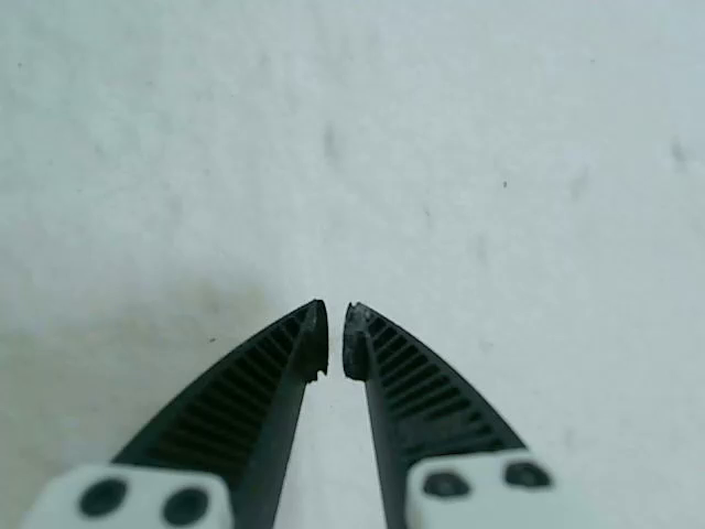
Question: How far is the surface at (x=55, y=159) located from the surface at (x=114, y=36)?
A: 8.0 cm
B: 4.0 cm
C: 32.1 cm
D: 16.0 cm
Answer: B: 4.0 cm

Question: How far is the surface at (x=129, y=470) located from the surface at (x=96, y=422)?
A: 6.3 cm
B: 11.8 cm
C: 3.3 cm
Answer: A: 6.3 cm

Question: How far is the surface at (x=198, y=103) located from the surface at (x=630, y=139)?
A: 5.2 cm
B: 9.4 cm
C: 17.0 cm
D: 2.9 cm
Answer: C: 17.0 cm

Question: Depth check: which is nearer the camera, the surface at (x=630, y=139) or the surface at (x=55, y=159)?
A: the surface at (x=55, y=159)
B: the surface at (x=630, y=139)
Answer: A: the surface at (x=55, y=159)

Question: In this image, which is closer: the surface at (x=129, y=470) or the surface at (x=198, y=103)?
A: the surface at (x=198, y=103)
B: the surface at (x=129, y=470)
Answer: B: the surface at (x=129, y=470)

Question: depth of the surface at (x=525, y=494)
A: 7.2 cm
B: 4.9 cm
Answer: A: 7.2 cm

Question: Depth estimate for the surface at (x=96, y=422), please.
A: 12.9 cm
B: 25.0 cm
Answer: A: 12.9 cm

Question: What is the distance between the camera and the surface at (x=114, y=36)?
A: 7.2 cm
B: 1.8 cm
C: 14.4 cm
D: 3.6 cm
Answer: C: 14.4 cm

